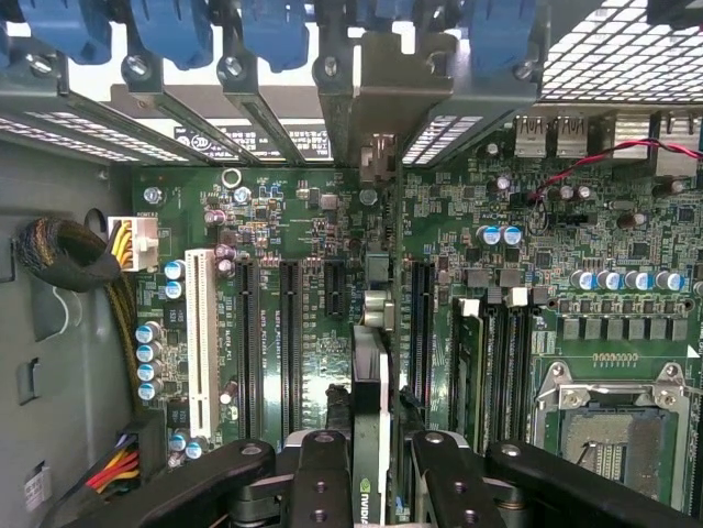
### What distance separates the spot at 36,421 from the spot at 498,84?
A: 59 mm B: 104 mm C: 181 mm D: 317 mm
C

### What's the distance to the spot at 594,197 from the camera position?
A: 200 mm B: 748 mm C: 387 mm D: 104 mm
A

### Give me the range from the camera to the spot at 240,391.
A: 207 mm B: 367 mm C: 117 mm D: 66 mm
A

